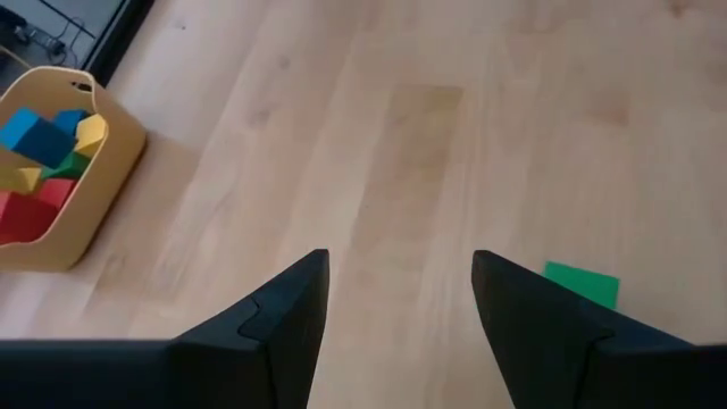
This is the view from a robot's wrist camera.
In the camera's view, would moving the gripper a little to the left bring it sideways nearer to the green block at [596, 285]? no
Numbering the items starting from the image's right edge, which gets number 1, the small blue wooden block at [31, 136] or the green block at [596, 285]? the green block
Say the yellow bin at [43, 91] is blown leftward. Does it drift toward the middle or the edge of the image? the edge
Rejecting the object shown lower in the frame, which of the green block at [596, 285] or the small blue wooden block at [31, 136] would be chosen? the small blue wooden block
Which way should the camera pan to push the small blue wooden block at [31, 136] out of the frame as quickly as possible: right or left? right
